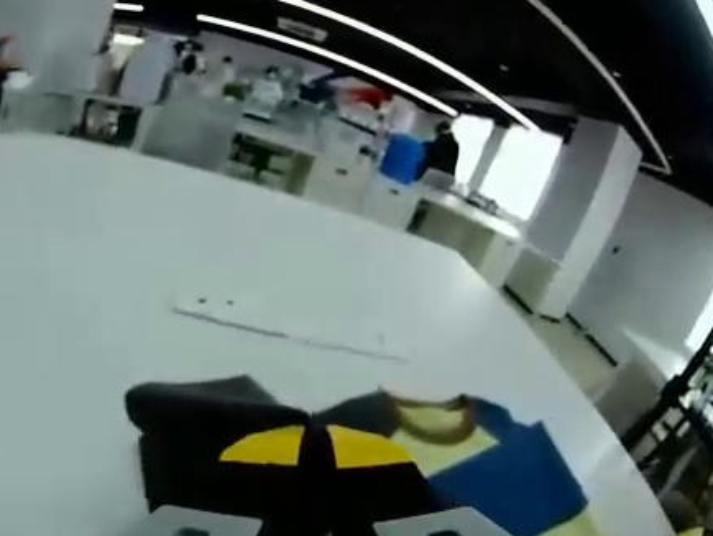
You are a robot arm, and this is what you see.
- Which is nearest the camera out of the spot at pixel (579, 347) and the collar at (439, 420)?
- the collar at (439, 420)
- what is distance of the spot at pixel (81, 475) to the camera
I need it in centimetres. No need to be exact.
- 14 centimetres
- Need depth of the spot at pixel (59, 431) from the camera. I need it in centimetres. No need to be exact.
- 15 centimetres
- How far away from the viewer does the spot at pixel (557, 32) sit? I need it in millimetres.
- 2577 millimetres
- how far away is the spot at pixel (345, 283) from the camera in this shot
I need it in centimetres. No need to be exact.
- 56 centimetres
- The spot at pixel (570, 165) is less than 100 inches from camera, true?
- no
